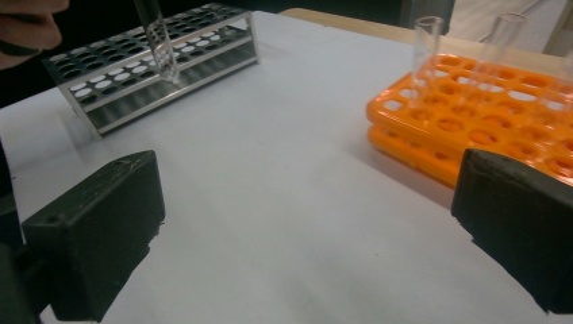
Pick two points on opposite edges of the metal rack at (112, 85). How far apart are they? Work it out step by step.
True size ~ 24.1 cm
Edge pixels: (68, 100), (254, 35)
Size in pixels = sqrt((254 - 68)**2 + (100 - 35)**2) = 197 px
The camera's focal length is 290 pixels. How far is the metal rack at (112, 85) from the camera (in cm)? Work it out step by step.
Distance = focal length * true size / size in pixels = 290 * 24.1 / 197 = 35.5 cm
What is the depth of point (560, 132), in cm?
19.1
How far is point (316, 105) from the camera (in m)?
0.34
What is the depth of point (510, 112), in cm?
21.8
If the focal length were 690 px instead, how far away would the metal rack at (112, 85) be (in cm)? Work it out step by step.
Distance = focal length * true size / size in pixels = 690 * 24.1 / 197 = 84.4 cm
